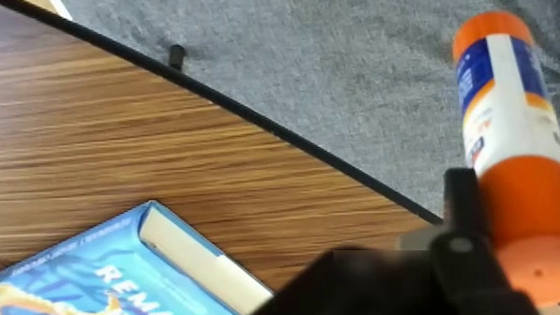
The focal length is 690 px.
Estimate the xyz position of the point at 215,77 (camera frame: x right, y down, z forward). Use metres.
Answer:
(-0.085, -0.111, 0.982)

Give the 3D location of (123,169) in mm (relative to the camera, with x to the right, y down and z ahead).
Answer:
(-90, 7, 431)

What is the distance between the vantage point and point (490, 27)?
0.706 ft

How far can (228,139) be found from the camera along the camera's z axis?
1.304 feet

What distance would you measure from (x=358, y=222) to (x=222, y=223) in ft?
0.285

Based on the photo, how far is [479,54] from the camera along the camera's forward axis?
20.7cm

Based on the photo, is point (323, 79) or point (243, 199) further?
point (323, 79)

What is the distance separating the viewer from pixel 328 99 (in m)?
0.975

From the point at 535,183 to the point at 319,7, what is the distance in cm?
74.1

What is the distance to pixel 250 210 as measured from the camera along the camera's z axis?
43.9cm

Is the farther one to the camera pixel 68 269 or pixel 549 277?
pixel 68 269

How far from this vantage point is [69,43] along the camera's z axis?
369 mm

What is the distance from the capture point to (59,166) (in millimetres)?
439

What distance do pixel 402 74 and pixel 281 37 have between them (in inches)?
6.66

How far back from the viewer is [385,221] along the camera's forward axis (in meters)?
0.425

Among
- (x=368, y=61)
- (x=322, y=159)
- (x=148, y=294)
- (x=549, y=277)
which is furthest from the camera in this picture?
(x=368, y=61)

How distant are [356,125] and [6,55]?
663 mm

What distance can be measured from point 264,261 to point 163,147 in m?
0.113

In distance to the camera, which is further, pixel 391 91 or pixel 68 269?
pixel 391 91

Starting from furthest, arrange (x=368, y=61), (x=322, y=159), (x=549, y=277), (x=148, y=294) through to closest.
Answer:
(x=368, y=61) → (x=148, y=294) → (x=322, y=159) → (x=549, y=277)

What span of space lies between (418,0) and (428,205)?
14.79 inches

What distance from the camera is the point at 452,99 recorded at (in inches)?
37.02

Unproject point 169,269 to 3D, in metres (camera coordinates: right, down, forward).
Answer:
(-0.064, 0.067, 0.436)
